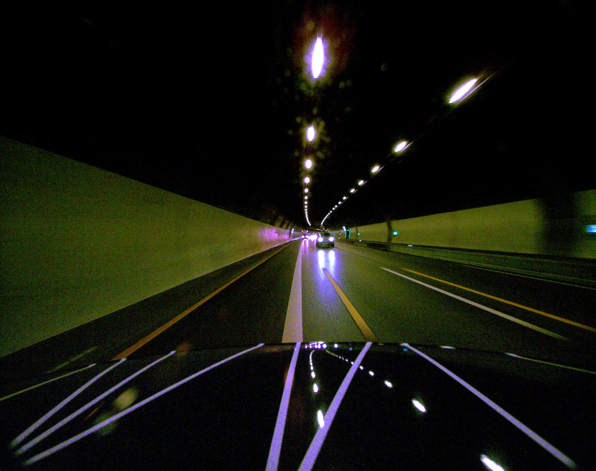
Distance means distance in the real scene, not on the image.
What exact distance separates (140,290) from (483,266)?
38.3ft

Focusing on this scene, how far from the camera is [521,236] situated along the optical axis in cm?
1190

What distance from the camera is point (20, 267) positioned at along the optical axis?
319cm

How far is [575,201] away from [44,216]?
58.6 feet

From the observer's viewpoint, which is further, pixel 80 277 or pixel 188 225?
pixel 188 225

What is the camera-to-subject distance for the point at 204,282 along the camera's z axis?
7805 millimetres

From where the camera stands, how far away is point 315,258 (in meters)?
14.4

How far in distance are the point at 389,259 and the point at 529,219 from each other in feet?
25.7

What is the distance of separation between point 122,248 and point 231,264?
7004 millimetres

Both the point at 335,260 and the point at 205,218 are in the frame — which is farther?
the point at 335,260

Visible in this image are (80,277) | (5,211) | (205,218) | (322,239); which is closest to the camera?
(5,211)

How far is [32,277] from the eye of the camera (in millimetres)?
3329

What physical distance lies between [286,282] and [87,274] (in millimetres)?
5133

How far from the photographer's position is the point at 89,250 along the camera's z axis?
4231 millimetres

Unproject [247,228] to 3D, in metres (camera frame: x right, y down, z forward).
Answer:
(-4.02, -0.76, 16.38)

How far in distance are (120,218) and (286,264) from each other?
26.6ft

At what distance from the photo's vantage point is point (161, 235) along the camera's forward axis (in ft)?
21.0

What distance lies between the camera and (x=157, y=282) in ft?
19.7

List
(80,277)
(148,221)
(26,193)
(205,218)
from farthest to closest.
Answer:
(205,218)
(148,221)
(80,277)
(26,193)

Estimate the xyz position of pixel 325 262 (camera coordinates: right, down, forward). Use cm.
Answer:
(151, 143, 1208)

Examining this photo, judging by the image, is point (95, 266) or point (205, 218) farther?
point (205, 218)

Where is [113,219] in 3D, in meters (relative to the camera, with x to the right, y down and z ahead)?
(-4.20, -0.42, 4.72)

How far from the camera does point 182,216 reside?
7.42 m
